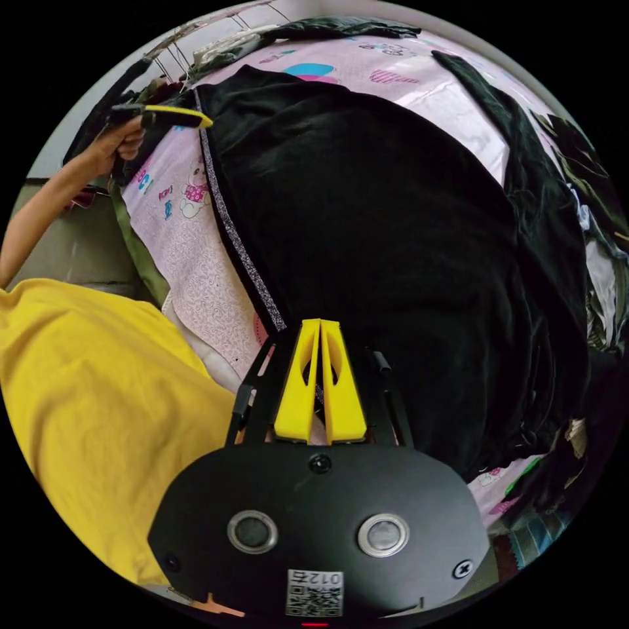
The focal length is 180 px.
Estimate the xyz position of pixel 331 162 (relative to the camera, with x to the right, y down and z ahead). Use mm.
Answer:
(23, -193, 174)

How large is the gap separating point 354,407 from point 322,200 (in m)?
0.21

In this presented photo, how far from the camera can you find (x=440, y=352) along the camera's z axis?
6.95 inches

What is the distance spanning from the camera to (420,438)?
182 millimetres

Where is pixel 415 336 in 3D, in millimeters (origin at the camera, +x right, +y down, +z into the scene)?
(113, 17, 183)

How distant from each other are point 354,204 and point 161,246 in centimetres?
34.4

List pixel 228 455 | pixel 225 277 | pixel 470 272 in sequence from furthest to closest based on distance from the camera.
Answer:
pixel 225 277 → pixel 470 272 → pixel 228 455

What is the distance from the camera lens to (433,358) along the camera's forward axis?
179mm

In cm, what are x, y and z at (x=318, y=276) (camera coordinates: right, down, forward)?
(0.6, -4.9, 20.0)

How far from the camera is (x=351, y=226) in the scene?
184 mm

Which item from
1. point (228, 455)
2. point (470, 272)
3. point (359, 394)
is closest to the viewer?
point (228, 455)

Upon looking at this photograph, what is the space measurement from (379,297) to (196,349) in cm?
27.2

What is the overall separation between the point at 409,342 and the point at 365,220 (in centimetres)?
14.2

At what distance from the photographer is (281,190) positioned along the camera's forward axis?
7.56 inches

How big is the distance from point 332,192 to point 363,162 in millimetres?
59

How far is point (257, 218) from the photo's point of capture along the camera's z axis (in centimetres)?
20.1

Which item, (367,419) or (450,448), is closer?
(367,419)

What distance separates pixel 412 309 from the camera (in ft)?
0.60

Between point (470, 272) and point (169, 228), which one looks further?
point (169, 228)

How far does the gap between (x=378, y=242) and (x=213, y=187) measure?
0.755ft

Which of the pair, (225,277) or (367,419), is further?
(225,277)

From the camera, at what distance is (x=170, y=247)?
25.8 centimetres

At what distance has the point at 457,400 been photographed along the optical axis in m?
0.17
